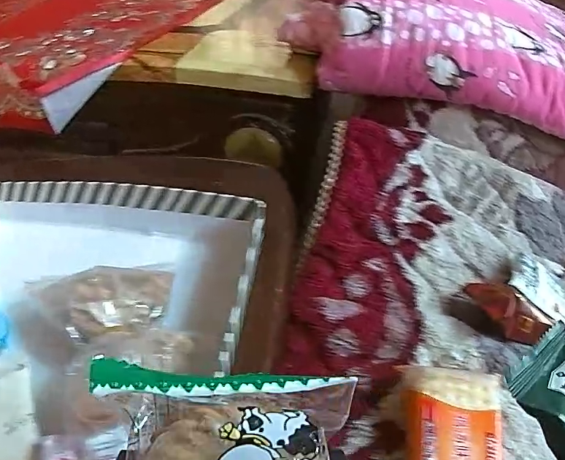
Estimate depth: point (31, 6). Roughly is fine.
82 cm
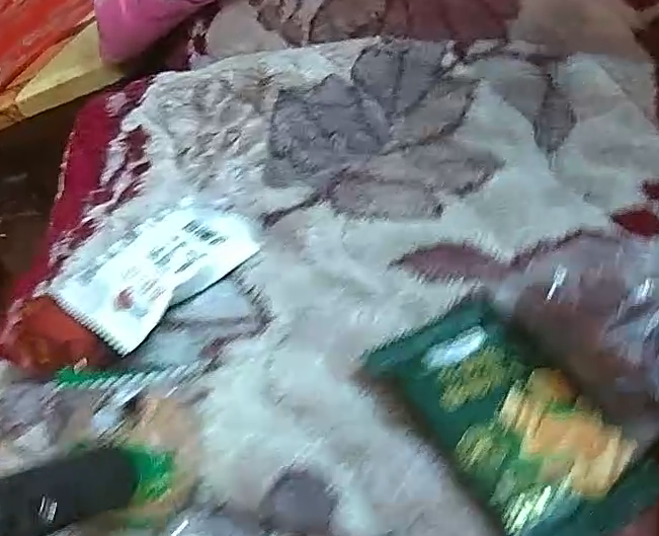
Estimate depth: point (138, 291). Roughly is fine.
25 cm
